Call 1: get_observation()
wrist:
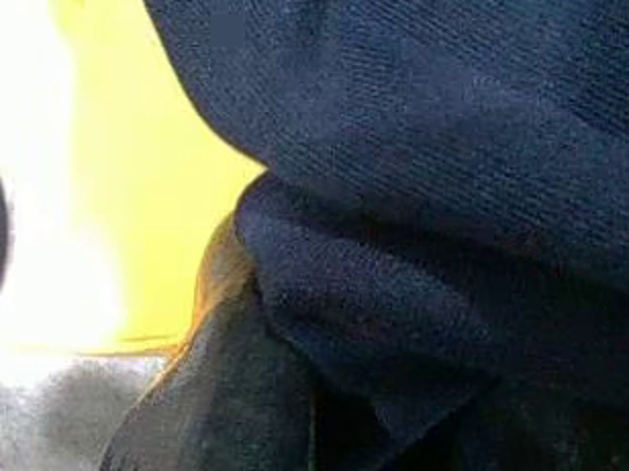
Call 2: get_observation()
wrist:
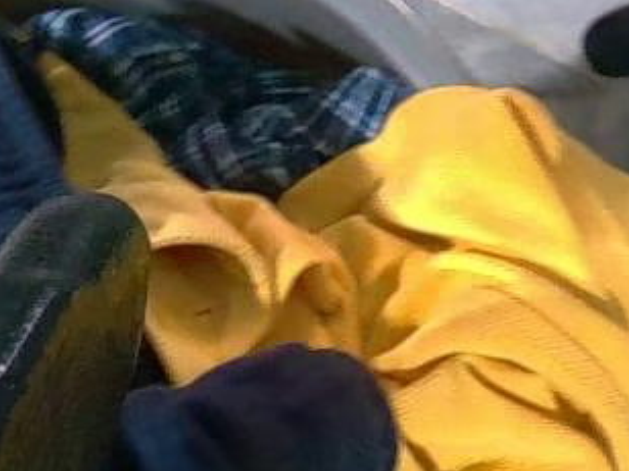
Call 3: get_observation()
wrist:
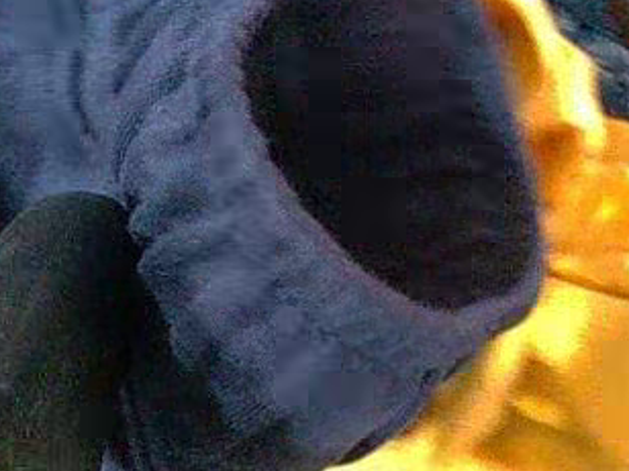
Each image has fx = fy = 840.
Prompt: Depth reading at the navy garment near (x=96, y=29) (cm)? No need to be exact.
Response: 11cm

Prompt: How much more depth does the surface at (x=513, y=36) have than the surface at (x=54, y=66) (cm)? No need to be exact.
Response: 4cm

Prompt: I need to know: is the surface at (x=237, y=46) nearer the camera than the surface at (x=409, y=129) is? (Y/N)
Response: Y

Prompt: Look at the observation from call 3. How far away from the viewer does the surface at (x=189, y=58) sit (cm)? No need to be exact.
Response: 9cm

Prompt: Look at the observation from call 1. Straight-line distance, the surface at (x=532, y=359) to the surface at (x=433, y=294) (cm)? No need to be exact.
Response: 1cm

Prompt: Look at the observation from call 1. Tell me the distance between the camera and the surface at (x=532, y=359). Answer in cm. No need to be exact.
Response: 6cm

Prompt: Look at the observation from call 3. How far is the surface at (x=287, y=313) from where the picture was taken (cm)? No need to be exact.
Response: 8cm

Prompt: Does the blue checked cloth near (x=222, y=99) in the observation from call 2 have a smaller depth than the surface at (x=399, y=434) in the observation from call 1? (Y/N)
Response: N

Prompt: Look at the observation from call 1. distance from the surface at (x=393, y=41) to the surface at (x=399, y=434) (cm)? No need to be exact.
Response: 3cm

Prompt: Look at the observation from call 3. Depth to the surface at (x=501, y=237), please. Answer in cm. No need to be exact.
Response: 11cm

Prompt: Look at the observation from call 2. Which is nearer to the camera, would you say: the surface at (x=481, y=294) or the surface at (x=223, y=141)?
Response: The surface at (x=481, y=294)

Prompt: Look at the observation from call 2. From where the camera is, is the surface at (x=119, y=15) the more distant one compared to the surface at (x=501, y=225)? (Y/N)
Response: Y

